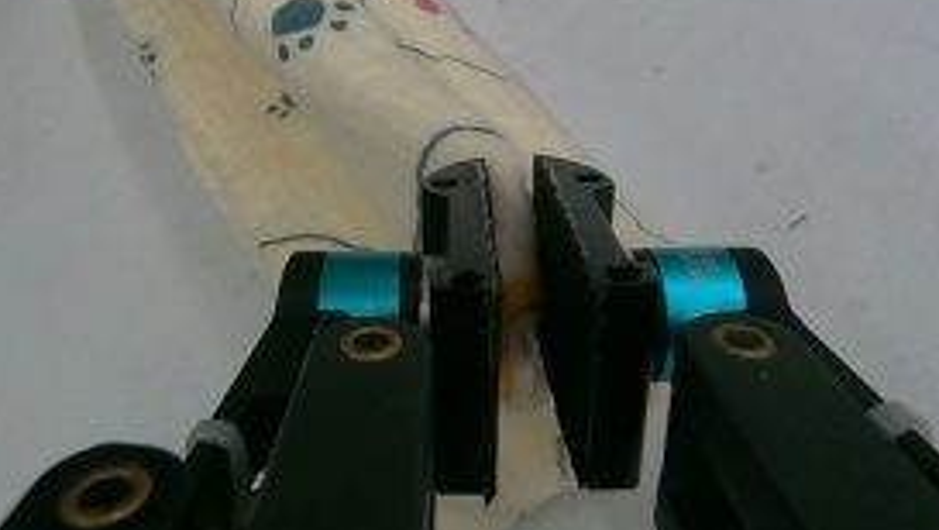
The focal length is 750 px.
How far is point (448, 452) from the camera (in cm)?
7.8
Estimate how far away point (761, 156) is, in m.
0.15
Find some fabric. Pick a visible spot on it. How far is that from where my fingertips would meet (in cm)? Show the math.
Where the fingertips would meet: pixel (491, 239), depth ≈ 11.2 cm
Fabric: pixel (335, 84), depth ≈ 15.0 cm
Ahead = object depth - fingertip depth = 15.0 - 11.2 = 3.8 cm
Right of the fingertips ≈ -2.8 cm
Down from the fingertips ≈ -2.9 cm
Distance = sqrt(ahead^2 + right^2 + down^2) = sqrt(3.8^2 + (-2.8)^2 + (-2.9)^2) = 5.5 cm
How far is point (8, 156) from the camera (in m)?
0.23
